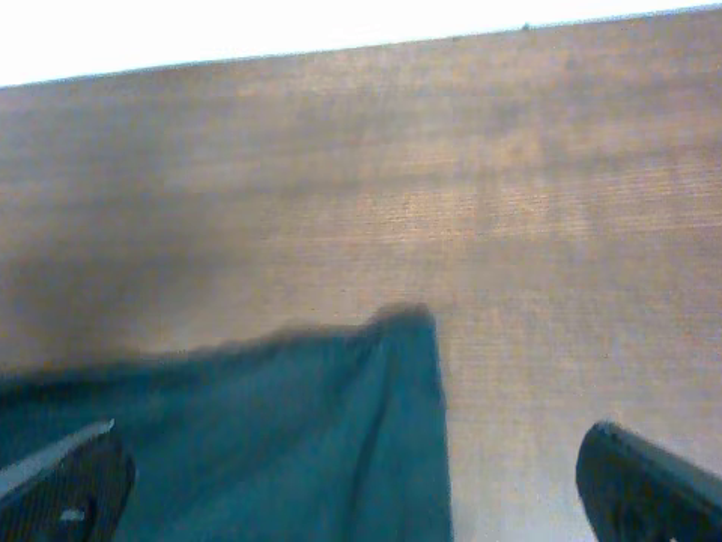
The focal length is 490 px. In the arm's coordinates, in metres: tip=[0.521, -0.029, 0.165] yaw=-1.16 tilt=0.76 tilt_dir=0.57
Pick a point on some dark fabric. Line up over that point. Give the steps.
Dark fabric: pixel (285, 431)
Spot straight below the gripper: (402, 437)
Gap right in the image: about -0.064 m
Gap up in the image: about 0.003 m
Image right, in the arm's axes = (cos(yaw), sin(yaw)) = (cos(-1.16), sin(-1.16)) = (0.399, -0.917)
Image up, in the arm's axes = (-sin(yaw), cos(yaw)) = (0.917, 0.399)
Move = gap right * image right + gap up * image up = -0.064 * (0.399, -0.917) + 0.003 * (0.917, 0.399) = (-0.023, 0.060) m
Target = tip + move = (0.521, -0.029) + (-0.023, 0.060) = (0.498, 0.031) m
Length of the move = sqrt((-0.023)^2 + 0.060^2) = 0.064 m
Lined up before moving (within 0.02 m)? 0.064 >= 0.02, so no
